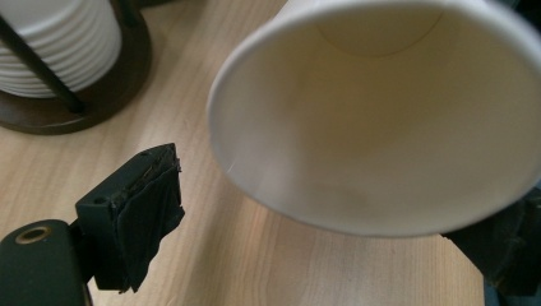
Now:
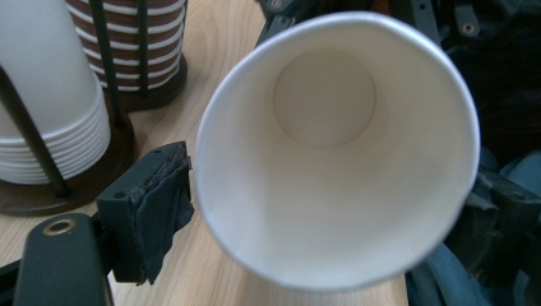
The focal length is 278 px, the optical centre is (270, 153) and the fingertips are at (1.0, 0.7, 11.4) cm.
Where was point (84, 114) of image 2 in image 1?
[73, 0]
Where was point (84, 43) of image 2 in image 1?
out of view
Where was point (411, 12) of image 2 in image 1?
out of view
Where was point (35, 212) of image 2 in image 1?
[51, 130]
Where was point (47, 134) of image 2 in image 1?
[26, 29]
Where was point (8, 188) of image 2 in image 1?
[14, 101]
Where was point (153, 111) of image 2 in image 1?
[171, 6]
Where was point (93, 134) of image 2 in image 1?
[94, 31]
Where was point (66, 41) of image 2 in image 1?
out of view
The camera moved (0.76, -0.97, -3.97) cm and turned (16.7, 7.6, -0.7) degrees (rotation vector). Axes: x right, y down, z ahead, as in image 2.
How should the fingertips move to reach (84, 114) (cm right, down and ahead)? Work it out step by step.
Same point in image 1: (73, 0)
Lens distortion: small
With the camera's turn undone = (73, 0) rotated by (-16.7, -7.6, 0.7) degrees = (41, 81)
Parallax in x = 41 − 84 = -43 px
Pixels from centre = 41 − 270 = -229 px
Depth = (focal length × move right − pixels from centre × move ahead) / parallax = (278 × 0.76 − (-229) × (-3.97)) / (-43) = (211.28 − 909.13) / (-43) = -697.85 / (-43) = 16.2 cm
Right of the camera = (x − centre x) × depth / focal length = (84 − 270) × 16.2 / 278 = -10.8 cm
Down from the camera = (y − centre y) × depth / focal length = (114 − 153) × 16.2 / 278 = -2.3 cm
Offset = (right, down, depth) − fingertips = (-10.8, -2.3, 16.2) − (1.0, 0.7, 11.4) = (-11.8, -3.0, 4.8) cm
Would closing now pinch that exact spot? no
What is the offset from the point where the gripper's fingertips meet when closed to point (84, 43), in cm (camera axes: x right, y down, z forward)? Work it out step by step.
Same point in image 1: out of view, so can't triangulate
Depth by eye ≈ 19.9 cm
Right of the camera ≈ -13.5 cm
Down from the camera ≈ -7.9 cm
Offset = (right, down, depth) − fingertips = (-13.5, -7.9, 19.9) − (1.0, 0.7, 11.4) = (-14.5, -8.6, 8.5) cm
Would closing now pinch that exact spot? no
